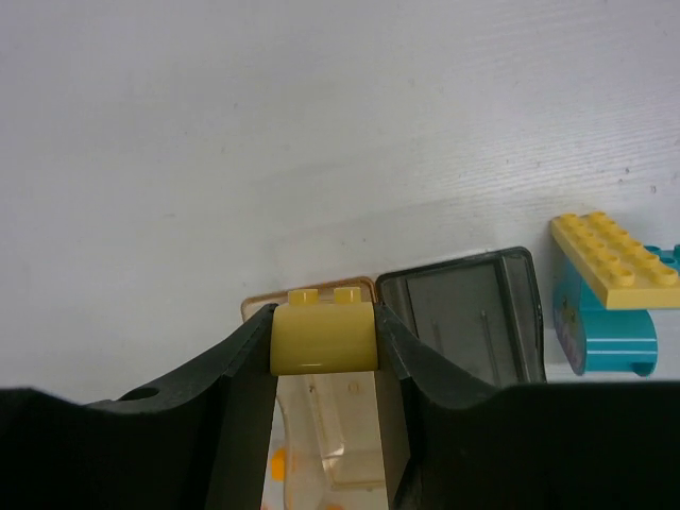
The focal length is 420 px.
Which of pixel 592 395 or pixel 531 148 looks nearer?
pixel 592 395

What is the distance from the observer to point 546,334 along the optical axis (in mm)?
267

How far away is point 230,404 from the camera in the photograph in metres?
0.079

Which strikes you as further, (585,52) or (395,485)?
(585,52)

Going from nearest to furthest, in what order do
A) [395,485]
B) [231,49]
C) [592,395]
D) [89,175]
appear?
[592,395]
[395,485]
[231,49]
[89,175]

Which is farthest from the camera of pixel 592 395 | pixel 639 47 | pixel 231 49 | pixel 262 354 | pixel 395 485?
pixel 231 49

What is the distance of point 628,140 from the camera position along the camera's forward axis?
25.1cm

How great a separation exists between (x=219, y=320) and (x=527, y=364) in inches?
8.65

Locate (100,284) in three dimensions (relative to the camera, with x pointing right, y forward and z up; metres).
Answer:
(-0.198, 0.342, -0.021)

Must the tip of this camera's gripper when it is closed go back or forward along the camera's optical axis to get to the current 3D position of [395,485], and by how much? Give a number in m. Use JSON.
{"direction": "back", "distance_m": 0.064}

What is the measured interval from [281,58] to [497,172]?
0.558 ft

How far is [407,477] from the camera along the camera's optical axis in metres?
0.069

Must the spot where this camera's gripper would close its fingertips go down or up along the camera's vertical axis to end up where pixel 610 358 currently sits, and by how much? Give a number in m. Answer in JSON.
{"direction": "down", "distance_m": 0.030}

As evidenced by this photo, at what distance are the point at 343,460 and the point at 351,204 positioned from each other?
184 mm

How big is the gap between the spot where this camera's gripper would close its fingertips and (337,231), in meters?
0.150

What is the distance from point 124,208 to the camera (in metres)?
0.333

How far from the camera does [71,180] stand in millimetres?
343

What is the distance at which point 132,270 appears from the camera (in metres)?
0.334

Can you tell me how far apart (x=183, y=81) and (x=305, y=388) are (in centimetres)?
24.7

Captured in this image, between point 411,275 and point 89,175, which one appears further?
point 89,175

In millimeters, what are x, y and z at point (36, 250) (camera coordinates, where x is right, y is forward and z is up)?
(-261, 355, 7)

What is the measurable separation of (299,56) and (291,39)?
0.044ft

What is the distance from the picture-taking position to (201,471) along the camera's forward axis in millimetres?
65

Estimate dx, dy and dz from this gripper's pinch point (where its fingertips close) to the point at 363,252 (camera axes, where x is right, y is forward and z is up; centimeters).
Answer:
(2.0, 14.2, 2.3)

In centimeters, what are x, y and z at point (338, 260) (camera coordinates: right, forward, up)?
(-0.3, 29.5, -0.2)

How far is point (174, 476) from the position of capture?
5.9cm

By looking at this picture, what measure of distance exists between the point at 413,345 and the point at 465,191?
0.195 meters
